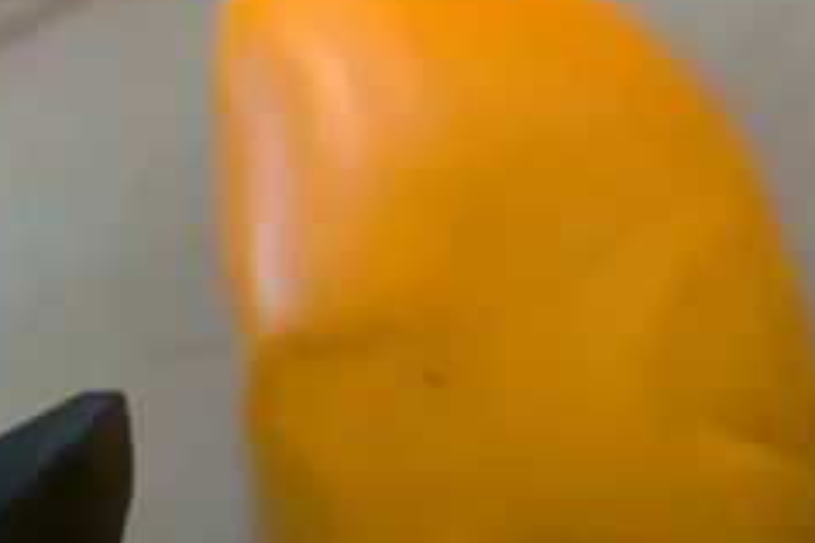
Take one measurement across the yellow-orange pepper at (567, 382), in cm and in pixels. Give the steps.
Real size ≈ 5.9 cm
Edges: (247, 435), (807, 344)
Size in pixels = √((807 − 247)² + (435 − 344)²) = 567 px
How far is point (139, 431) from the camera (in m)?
0.15
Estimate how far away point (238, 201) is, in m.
0.11
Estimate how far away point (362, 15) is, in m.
0.11
